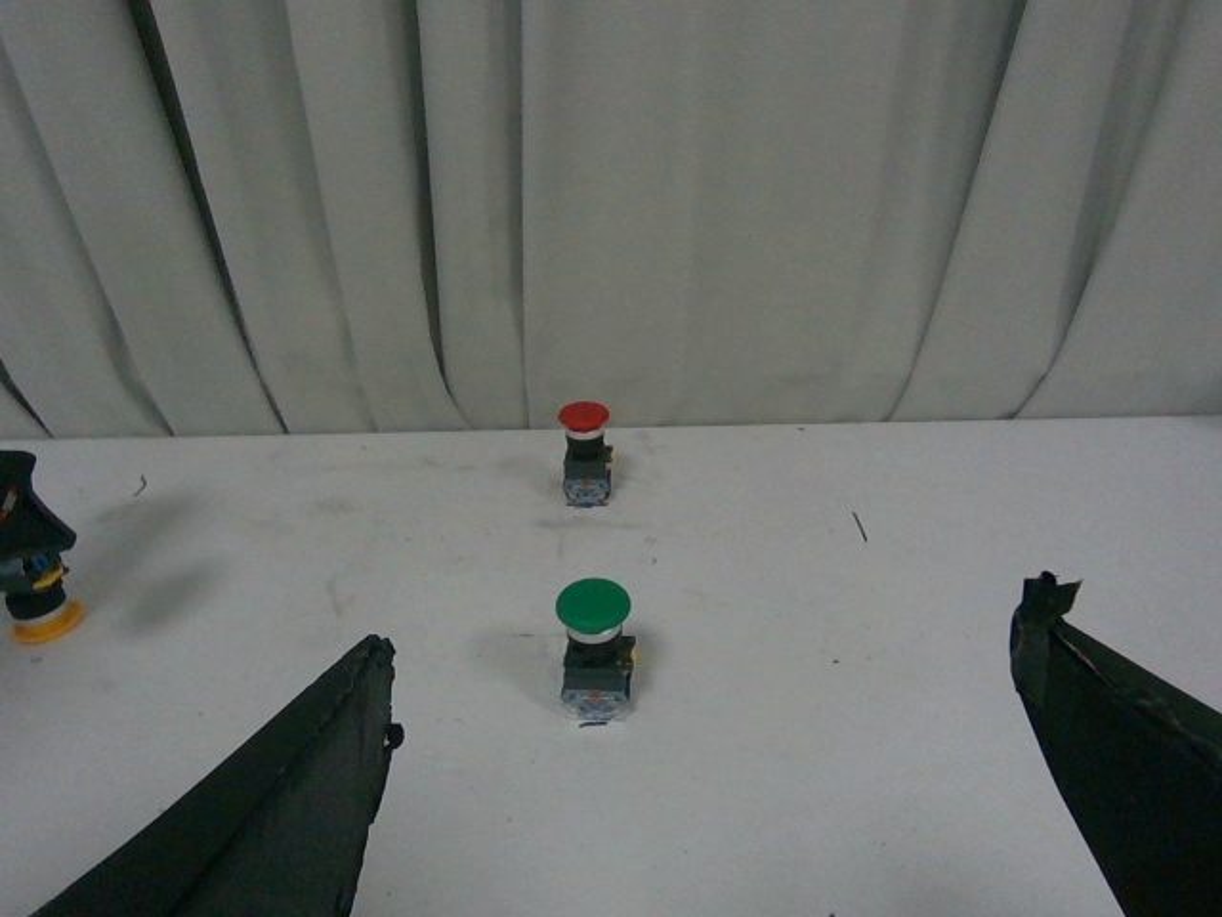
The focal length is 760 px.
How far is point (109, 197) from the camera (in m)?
0.56
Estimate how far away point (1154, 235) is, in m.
0.58
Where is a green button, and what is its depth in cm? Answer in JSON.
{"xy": [592, 606], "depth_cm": 37.8}
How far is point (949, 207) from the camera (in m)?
0.58
